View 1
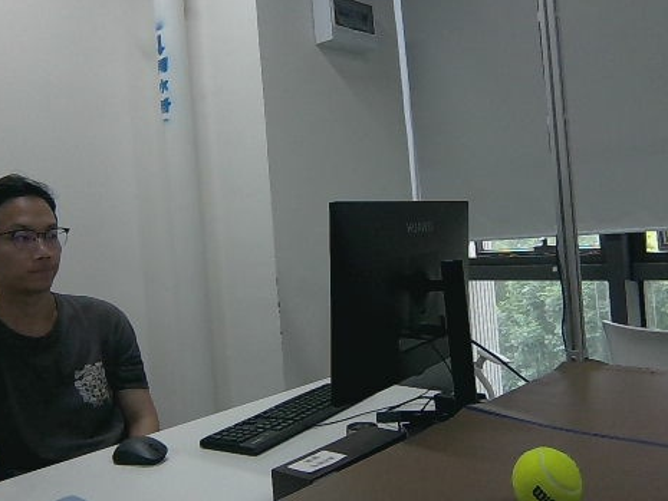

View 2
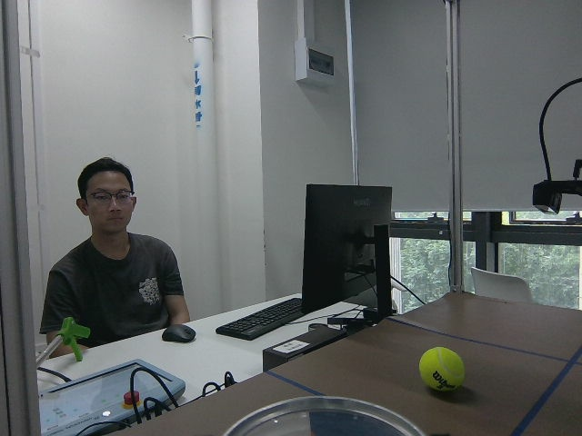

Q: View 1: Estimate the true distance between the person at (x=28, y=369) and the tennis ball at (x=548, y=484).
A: about 120 centimeters
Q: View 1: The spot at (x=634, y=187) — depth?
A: about 249 centimeters
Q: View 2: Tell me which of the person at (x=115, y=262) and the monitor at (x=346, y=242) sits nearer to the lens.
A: the monitor
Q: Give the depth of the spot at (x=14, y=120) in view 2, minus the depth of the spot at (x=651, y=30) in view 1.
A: -195 centimeters
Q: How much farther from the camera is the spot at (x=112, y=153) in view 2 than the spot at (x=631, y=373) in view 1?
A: 131 centimeters
